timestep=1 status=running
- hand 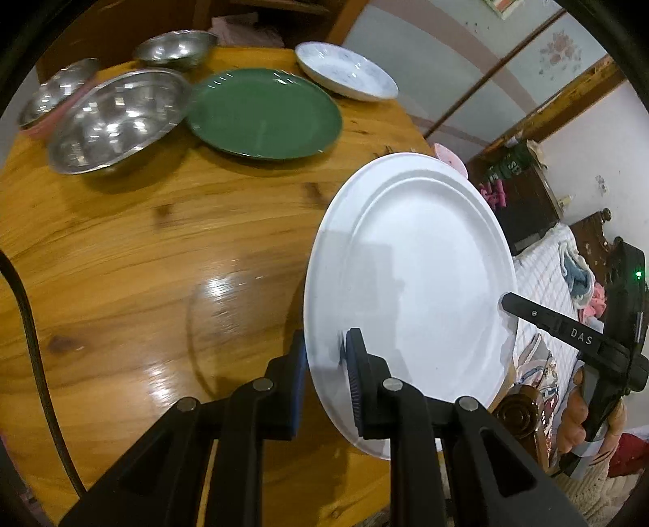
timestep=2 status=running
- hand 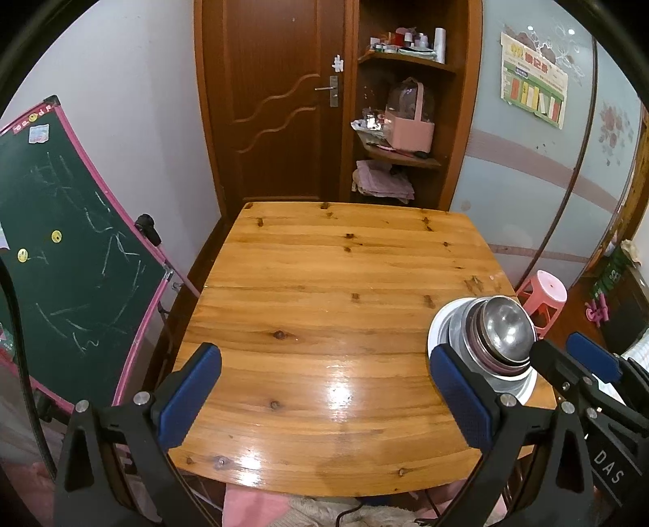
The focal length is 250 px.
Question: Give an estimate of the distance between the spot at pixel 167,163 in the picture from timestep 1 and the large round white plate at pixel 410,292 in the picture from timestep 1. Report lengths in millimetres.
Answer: Approximately 236 mm.

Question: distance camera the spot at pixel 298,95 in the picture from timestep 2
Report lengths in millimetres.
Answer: Somewhere near 1141 mm.

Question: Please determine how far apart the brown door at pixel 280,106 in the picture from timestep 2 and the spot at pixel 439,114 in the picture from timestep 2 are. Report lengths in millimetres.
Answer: Straight line: 884 mm.

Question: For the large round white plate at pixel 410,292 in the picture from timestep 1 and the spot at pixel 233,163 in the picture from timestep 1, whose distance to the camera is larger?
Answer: The spot at pixel 233,163 in the picture from timestep 1 is deeper.

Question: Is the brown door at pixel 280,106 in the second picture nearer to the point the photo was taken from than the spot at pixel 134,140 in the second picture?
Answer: No

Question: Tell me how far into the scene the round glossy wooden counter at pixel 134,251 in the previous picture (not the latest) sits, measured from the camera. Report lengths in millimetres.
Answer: 153 mm or so.

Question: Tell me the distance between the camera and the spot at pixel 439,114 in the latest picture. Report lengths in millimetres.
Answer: 774 mm, roughly.

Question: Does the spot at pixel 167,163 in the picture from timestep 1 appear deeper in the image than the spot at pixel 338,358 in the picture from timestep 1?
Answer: Yes

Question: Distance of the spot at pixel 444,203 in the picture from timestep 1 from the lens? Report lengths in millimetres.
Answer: Roughly 191 mm.

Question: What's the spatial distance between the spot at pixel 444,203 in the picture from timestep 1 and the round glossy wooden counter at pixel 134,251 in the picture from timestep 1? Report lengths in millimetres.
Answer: Close to 257 mm.

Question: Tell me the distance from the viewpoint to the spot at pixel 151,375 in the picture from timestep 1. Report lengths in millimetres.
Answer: 135 mm, roughly.

